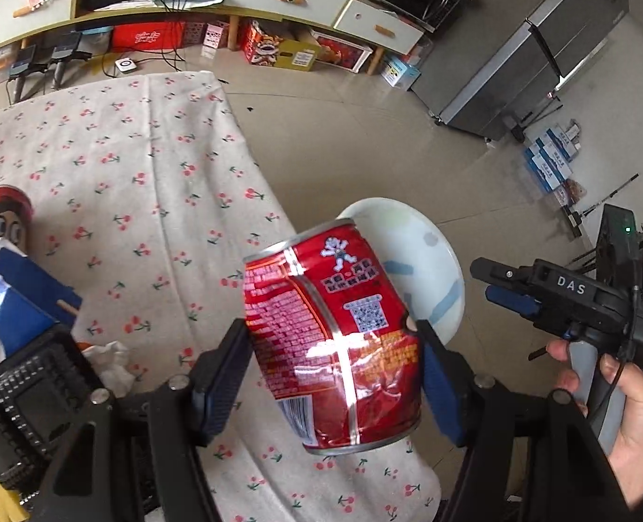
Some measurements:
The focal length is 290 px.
At what distance from the camera does the dented red can at (335, 341) appear?
approximately 9.9cm
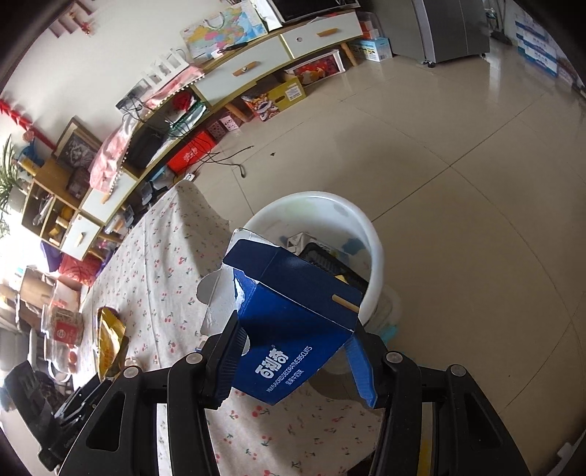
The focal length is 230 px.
At what distance from the camera does the bin at (370, 234) appear?
approximately 21.0cm
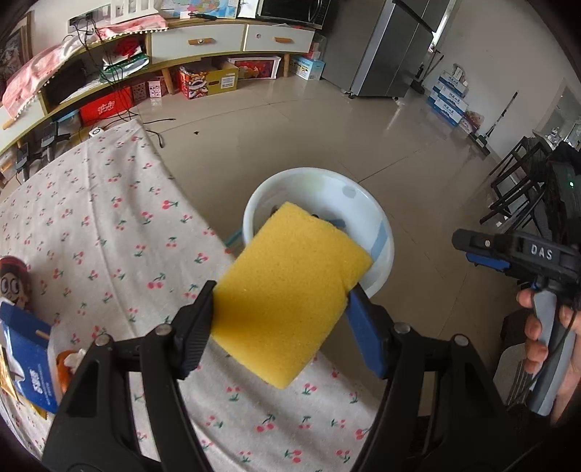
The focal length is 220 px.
At what distance from the camera does the white bin at (367, 214) appear?
approximately 30.1cm
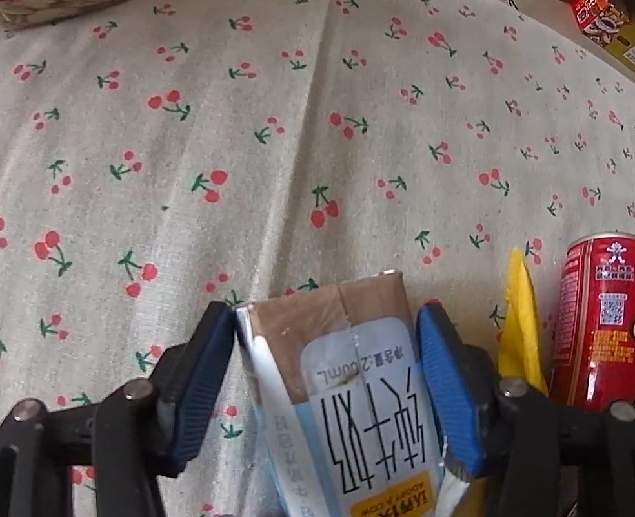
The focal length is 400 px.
At what distance from the camera does the yellow plastic wrapper at (518, 321) appear?
approximately 12.3cm
